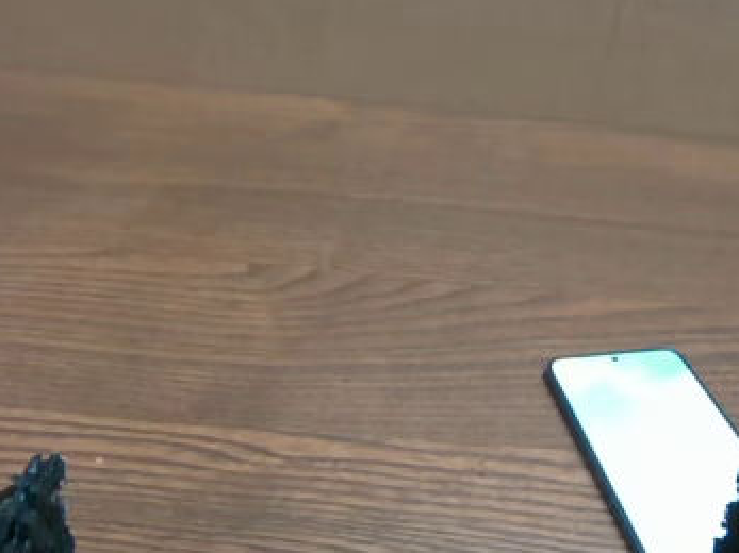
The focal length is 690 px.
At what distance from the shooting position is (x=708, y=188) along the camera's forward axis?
52.2cm

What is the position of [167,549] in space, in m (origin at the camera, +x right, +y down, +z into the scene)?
(-0.075, 0.101, 0.260)

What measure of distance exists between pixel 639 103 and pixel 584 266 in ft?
0.800

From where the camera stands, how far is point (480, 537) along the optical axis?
10.68 inches

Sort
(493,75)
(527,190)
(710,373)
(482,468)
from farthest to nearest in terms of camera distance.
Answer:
(493,75) > (527,190) > (710,373) > (482,468)

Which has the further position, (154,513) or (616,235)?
(616,235)

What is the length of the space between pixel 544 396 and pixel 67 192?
325mm

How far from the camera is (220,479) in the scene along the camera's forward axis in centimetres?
28.6

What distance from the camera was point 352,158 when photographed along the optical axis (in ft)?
1.703

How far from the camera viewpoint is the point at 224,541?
0.264m

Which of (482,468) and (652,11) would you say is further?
(652,11)

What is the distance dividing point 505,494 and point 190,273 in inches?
8.34

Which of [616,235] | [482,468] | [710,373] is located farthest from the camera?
[616,235]

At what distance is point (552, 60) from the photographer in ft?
1.892

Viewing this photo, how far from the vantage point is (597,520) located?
28.0 cm

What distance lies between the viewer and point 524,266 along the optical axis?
42.1cm

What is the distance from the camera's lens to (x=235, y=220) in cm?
44.1

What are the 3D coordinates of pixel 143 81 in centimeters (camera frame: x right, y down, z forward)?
(-19.3, -16.8, 60.4)

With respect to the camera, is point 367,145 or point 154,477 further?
point 367,145

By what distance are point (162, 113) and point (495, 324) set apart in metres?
0.332

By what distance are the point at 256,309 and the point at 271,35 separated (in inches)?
11.94

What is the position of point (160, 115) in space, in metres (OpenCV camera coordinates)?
(-0.164, -0.127, 0.556)

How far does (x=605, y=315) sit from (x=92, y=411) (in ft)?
0.885
